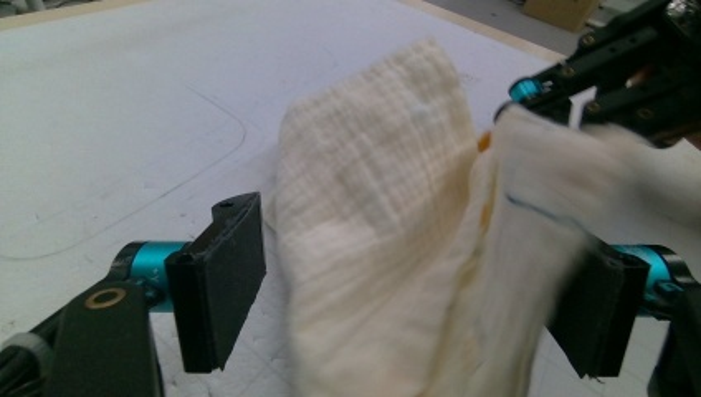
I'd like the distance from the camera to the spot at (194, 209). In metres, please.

0.190

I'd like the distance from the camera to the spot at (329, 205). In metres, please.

0.185

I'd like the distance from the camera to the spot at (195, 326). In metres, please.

0.070

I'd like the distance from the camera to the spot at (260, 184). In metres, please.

0.210

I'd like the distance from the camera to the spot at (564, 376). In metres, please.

0.159

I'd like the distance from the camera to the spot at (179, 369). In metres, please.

0.137

